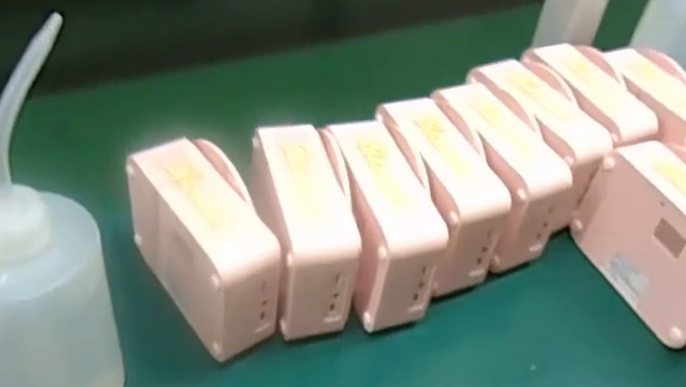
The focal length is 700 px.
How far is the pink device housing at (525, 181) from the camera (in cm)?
55.2
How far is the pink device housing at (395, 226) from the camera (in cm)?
49.9
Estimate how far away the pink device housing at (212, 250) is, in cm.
47.1
